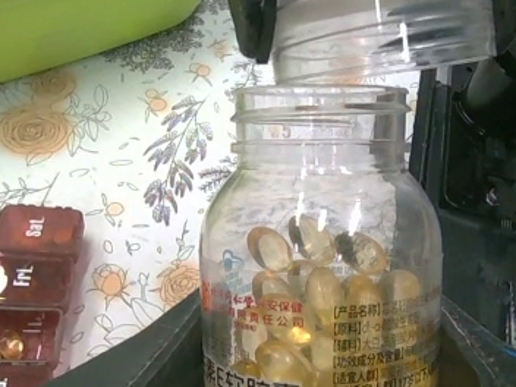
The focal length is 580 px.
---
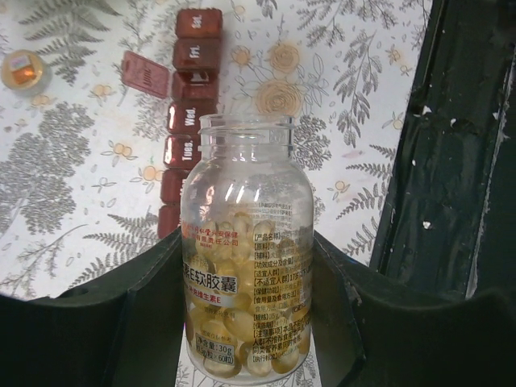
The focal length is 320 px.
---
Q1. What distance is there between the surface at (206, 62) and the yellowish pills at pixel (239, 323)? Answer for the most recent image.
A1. approx 221 millimeters

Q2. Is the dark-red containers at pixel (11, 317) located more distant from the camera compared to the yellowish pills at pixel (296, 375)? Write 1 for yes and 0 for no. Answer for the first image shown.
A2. 1

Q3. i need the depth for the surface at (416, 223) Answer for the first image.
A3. It's about 104 millimeters away.

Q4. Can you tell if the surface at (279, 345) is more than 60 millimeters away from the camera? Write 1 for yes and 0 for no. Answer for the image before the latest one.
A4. 1

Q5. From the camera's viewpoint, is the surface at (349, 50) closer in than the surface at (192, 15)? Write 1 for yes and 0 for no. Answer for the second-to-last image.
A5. 1

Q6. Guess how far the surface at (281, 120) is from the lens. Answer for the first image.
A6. 99 millimeters.

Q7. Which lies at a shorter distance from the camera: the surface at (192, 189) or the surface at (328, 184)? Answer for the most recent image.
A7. That's the surface at (192, 189).

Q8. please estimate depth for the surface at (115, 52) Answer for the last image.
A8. Maybe 293 millimeters.

